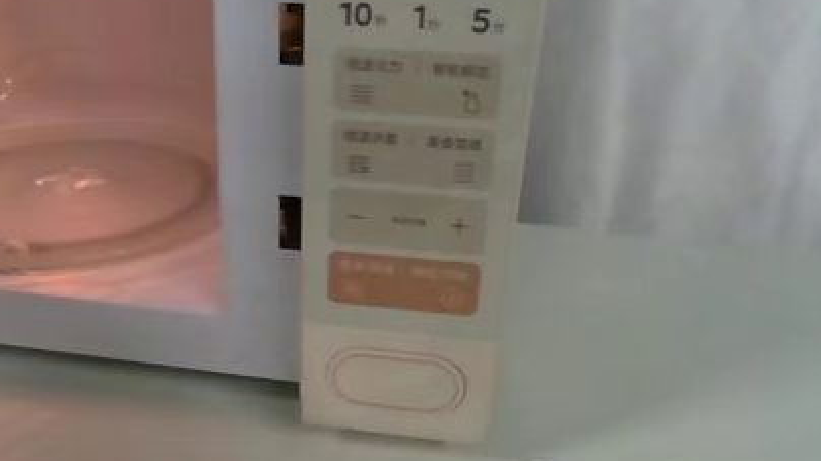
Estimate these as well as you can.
1. What is the maximum extent of the button near column 368, row 376, in inches? Just the number.
2.3
